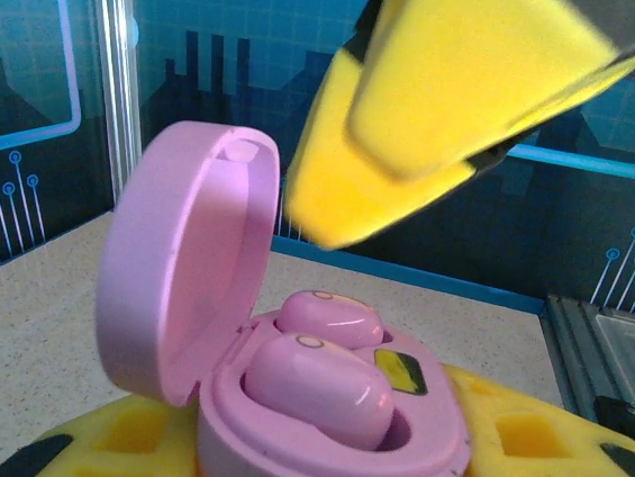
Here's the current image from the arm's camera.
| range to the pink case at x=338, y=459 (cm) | 5 |
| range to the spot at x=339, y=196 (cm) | 11 |
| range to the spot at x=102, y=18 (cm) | 65 |
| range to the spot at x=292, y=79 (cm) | 64 |
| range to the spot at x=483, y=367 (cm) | 50 |
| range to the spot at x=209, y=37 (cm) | 66 |
